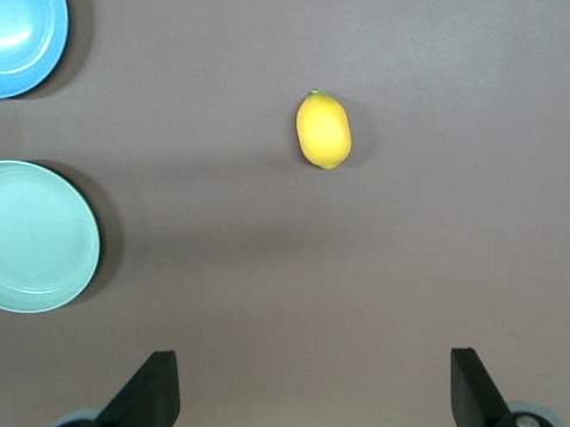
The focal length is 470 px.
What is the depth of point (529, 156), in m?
0.583
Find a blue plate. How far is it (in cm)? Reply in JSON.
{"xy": [3, 6], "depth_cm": 53.3}
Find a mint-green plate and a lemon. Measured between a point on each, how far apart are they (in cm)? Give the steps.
Mint-green plate: pixel (21, 236), depth: about 58.6 cm
Lemon: pixel (323, 132), depth: about 51.4 cm
Offset across the image: about 40.9 cm
Depth offset = 58.6 - 51.4 = 7.2 cm
Total distance = sqrt(offset across the image^2 + depth offset^2) = sqrt(40.9^2 + 7.2^2) = 41.5 cm
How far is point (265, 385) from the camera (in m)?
0.640
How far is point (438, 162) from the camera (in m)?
0.583
